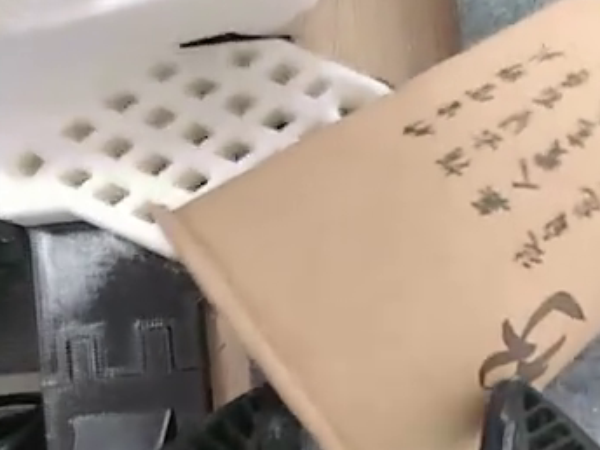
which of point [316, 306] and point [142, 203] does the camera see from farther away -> point [142, 203]
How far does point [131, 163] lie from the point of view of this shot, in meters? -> 0.166
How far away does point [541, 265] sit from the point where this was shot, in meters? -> 0.124
